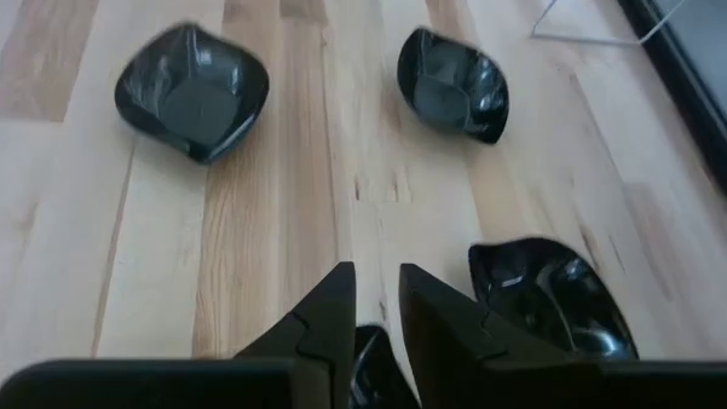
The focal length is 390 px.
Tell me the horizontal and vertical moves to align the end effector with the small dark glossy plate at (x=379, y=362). That's 0.8cm to the right and 8.0cm down.
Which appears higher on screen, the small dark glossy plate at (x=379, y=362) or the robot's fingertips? The robot's fingertips are higher in the picture.
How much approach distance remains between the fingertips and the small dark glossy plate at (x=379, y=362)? About 5.7cm, forward only.
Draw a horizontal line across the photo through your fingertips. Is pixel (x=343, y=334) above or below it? In the photo, pixel (x=343, y=334) is below the fingertips.
